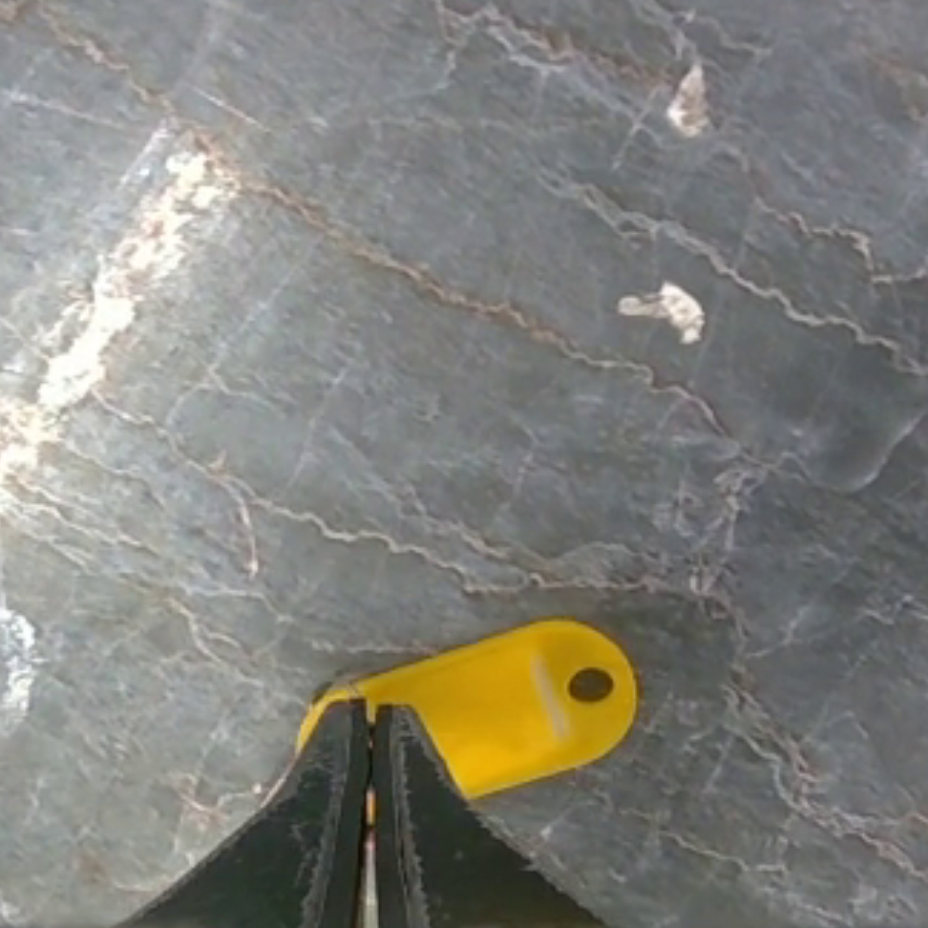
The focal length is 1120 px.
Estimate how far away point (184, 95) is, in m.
0.146
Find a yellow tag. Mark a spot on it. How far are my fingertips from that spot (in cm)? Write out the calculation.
Where the fingertips would meet: at (372, 735), depth ~ 14.9 cm
Yellow tag: at (522, 706), depth ~ 15.5 cm
Ahead = object depth - fingertip depth = 15.5 - 14.9 = 0.6 cm
Right of the fingertips ~ 2.1 cm
Down from the fingertips ~ -0.3 cm
Total distance = sqrt(ahead**2 + right**2 + down**2) = sqrt(0.6**2 + 2.1**2 + (-0.3)**2) = 2.2 cm
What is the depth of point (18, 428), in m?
0.157
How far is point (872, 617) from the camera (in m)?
0.150
